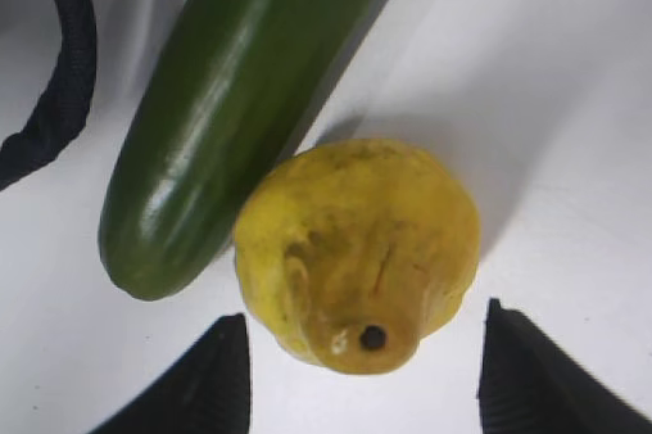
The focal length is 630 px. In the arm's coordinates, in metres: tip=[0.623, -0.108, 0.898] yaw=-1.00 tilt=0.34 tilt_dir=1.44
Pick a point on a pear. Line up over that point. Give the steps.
Pear: at (360, 254)
Where the gripper would land: (383, 319)
Offset right in the image ≈ -0.008 m
Offset up in the image ≈ 0.011 m
Image right, in the arm's axes = (cos(yaw), sin(yaw)) = (cos(-1.00), sin(-1.00)) = (0.540, -0.841)
Image up, in the arm's axes = (-sin(yaw), cos(yaw)) = (0.841, 0.540)
Move = offset right * image right + offset up * image up = -0.008 * (0.540, -0.841) + 0.011 * (0.841, 0.540) = (0.005, 0.013) m
New position = tip + move = (0.623, -0.108) + (0.005, 0.013) = (0.628, -0.095) m
Distance to move = sqrt(0.005^2 + 0.013^2) = 0.014 m
Lined up before the move (within 0.02 m)? 0.014 < 0.02, so yes
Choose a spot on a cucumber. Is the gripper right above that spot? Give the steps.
Cucumber: at (235, 100)
Where the gripper would land: (383, 319)
Offset right in the image ≈ -0.055 m
Offset up in the image ≈ 0.046 m
Image right, in the arm's axes = (cos(yaw), sin(yaw)) = (cos(-1.00), sin(-1.00)) = (0.540, -0.841)
Image up, in the arm's axes = (-sin(yaw), cos(yaw)) = (0.841, 0.540)
Move = offset right * image right + offset up * image up = -0.055 * (0.540, -0.841) + 0.046 * (0.841, 0.540) = (0.009, 0.071) m
New position = tip + move = (0.623, -0.108) + (0.009, 0.071) = (0.632, -0.037) m
Distance to move = sqrt(0.009^2 + 0.071^2) = 0.072 m
Lined up (within 0.02 m)? 0.072 >= 0.02, so no
